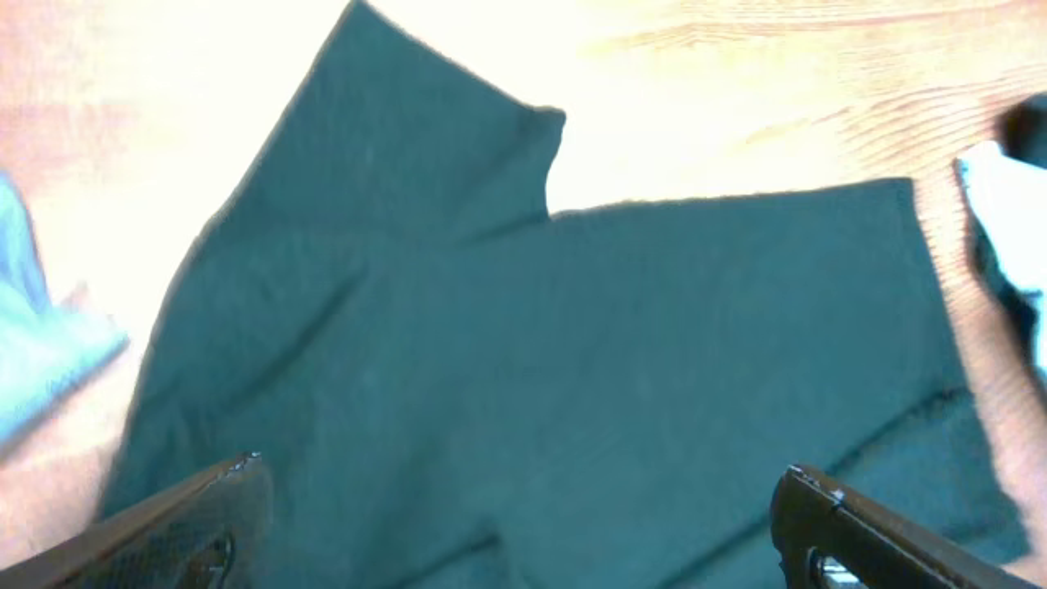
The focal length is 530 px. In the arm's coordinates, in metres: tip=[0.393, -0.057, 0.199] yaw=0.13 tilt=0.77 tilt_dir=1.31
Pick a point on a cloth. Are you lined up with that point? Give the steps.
Cloth: at (529, 391)
Going straight down, the gripper lands at: (389, 447)
Error right in the image ≈ 0.080 m
Error up in the image ≈ 0.032 m
Image right, in the arm's axes = (cos(yaw), sin(yaw)) = (cos(0.13), sin(0.13)) = (0.992, 0.130)
Image up, in the arm's axes = (-sin(yaw), cos(yaw)) = (-0.130, 0.992)
Move = error right × image right + error up × image up = 0.080 × (0.992, 0.130) + 0.032 × (-0.130, 0.992) = (0.075, 0.042) m
Target = tip + move = (0.393, -0.057) + (0.075, 0.042) = (0.468, -0.015) m
Length of the move = √(0.075² + 0.042²) = 0.086 m
Lined up (within 0.02 m)? 0.086 ≥ 0.02, so no
